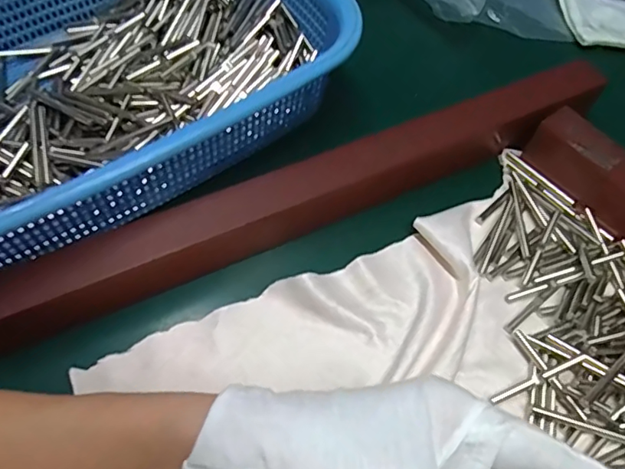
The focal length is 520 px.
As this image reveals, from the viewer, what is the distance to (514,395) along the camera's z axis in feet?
0.89

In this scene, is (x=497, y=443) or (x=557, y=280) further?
(x=557, y=280)

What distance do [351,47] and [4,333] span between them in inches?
9.22

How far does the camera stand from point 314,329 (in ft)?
0.94

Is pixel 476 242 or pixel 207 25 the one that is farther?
pixel 207 25

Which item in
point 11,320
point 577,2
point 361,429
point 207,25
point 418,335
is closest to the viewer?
point 361,429

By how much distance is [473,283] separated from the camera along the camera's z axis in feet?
0.96

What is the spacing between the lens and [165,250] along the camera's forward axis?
0.27 m

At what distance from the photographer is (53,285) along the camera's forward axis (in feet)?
0.83

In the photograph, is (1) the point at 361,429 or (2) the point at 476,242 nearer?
(1) the point at 361,429

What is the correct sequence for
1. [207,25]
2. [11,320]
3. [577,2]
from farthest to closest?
[577,2] → [207,25] → [11,320]

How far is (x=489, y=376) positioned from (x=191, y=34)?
29.0 cm

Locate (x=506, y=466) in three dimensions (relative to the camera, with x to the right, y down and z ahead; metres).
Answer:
(0.066, 0.079, 0.178)

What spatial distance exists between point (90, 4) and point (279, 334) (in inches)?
11.05

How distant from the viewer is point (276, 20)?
1.165 ft

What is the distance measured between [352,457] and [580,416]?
162mm

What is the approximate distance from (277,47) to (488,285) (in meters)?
0.20

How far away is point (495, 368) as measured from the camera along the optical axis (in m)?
0.28

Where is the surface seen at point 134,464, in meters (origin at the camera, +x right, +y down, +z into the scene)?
(-0.063, 0.082, 0.187)

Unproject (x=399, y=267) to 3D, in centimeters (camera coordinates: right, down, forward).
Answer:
(5.1, 2.0, 30.6)

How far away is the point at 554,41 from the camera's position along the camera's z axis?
0.41 meters

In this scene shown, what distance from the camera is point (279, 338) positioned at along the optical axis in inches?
11.30

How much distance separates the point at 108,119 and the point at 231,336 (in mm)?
156
